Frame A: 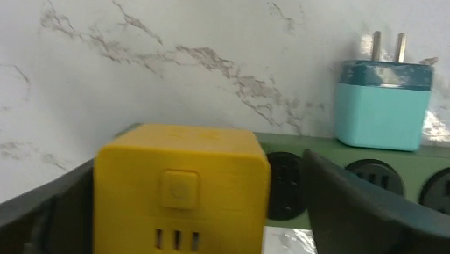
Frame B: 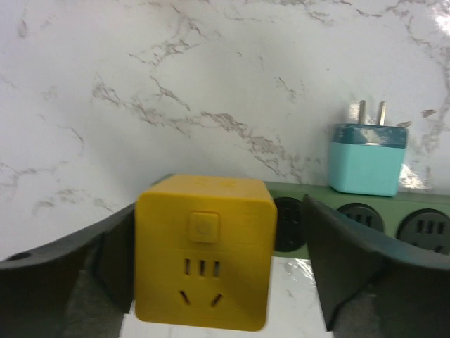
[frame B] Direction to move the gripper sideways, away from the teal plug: left.
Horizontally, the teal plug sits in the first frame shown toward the right.
